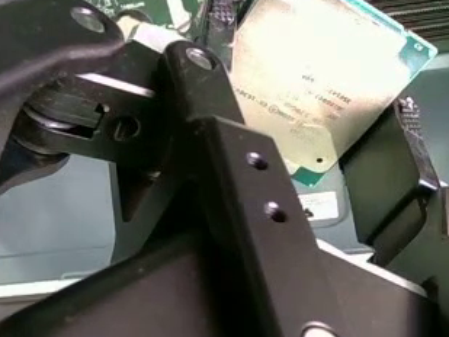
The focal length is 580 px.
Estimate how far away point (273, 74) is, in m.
0.149
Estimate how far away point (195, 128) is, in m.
0.098
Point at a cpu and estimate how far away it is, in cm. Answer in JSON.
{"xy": [326, 83], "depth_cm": 15.1}
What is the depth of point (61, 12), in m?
0.103
